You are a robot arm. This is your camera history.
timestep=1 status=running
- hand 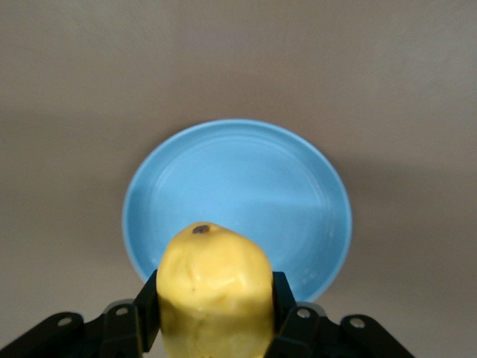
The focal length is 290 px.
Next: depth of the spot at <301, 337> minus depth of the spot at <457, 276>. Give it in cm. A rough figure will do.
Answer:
Looks like -19 centimeters.
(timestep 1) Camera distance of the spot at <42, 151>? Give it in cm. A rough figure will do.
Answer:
Roughly 26 centimeters.
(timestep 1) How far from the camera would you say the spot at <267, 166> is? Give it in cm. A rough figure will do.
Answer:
It's about 25 centimeters away.
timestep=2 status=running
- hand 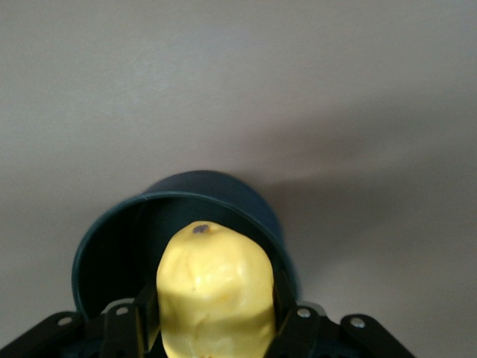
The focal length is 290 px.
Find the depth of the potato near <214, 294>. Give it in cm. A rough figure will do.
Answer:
Roughly 12 centimeters.
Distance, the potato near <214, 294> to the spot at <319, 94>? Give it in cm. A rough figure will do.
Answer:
Roughly 19 centimeters in a straight line.
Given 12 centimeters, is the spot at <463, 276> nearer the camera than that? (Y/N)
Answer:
N
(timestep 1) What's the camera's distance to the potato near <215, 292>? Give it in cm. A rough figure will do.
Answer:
Roughly 12 centimeters from the viewpoint.
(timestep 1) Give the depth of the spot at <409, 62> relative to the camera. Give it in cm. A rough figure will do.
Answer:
That's 23 centimeters.
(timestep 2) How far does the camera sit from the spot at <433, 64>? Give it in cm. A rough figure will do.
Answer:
It's roughly 23 centimeters from the lens.
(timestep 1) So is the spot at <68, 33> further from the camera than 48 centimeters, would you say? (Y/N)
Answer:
N
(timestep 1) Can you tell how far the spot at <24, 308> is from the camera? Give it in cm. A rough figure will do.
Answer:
Around 31 centimeters.
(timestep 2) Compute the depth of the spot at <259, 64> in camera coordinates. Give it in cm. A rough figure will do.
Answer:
The camera is 25 centimeters from the spot at <259, 64>.
